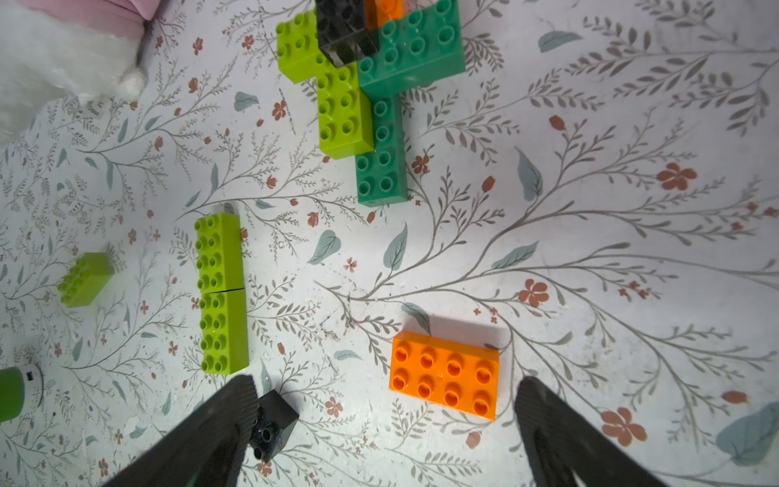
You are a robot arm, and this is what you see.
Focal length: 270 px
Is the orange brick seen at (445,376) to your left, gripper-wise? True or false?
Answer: false
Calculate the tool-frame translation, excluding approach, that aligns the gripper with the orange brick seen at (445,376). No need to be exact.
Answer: right by 1 inch, down by 2 inches
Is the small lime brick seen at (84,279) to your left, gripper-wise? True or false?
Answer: true
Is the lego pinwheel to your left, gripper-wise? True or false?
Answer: true
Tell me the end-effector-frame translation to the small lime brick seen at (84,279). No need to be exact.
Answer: left by 14 inches, down by 4 inches, forward by 8 inches
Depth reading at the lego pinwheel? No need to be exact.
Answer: 7 inches
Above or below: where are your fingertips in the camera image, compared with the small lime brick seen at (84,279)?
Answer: below
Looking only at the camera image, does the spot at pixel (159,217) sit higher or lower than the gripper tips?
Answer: higher
